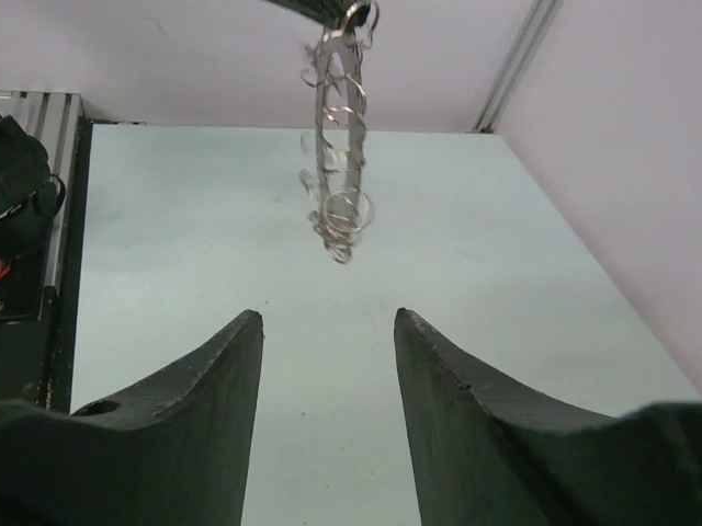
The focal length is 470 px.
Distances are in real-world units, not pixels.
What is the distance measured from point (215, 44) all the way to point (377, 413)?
58.0 cm

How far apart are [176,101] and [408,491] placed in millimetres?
662

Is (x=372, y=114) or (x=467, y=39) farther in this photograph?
(x=372, y=114)

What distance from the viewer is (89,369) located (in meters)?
0.43

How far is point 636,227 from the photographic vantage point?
670 millimetres

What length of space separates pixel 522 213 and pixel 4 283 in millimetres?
696

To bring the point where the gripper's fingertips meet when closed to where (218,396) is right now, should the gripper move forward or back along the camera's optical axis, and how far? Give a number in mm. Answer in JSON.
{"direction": "back", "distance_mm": 63}

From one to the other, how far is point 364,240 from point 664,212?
39.5 centimetres

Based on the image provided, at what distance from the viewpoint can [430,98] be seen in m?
0.89

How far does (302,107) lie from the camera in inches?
32.52

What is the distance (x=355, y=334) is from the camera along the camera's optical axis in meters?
0.53

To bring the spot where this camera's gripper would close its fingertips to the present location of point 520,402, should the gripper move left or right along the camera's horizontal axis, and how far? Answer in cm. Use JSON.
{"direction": "right", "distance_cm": 3.4}

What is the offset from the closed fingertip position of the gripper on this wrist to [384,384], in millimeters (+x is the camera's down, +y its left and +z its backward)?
(110, -42, -349)

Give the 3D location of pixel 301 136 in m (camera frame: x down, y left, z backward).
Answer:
(-0.204, 0.081, -0.757)

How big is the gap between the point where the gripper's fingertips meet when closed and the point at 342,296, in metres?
0.41

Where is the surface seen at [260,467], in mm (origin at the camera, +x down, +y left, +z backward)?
(182, 81, -414)

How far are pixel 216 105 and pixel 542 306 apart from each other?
592 mm

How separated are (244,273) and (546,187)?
0.55 m

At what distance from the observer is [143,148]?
652 mm

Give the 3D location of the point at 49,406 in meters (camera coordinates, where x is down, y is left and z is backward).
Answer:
(0.128, 0.269, -0.406)

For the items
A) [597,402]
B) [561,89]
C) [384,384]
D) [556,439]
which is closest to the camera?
[556,439]

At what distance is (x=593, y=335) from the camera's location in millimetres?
617

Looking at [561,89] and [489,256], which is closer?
[489,256]

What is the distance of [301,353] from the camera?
499mm

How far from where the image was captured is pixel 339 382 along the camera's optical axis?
1.599ft

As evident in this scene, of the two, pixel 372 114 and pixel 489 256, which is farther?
pixel 372 114

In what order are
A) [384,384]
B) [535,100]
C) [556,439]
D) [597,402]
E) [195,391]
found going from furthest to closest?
[535,100] > [597,402] > [384,384] > [195,391] > [556,439]
